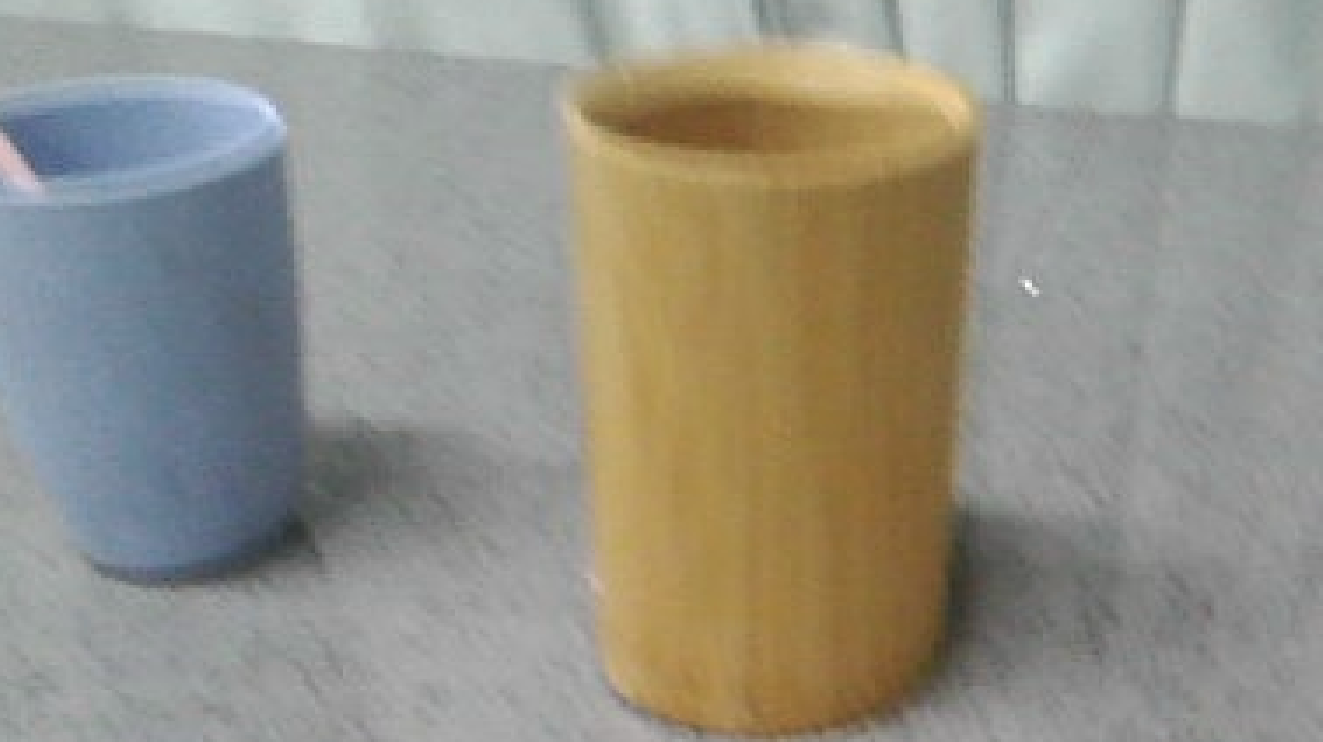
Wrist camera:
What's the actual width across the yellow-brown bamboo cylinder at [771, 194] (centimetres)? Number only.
7.4

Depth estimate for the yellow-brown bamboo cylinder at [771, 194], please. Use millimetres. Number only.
304

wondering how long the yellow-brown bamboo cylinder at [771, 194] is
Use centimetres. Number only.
14.6

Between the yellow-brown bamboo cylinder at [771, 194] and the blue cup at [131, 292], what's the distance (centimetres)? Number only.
15.9

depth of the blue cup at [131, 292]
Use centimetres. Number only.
37.5

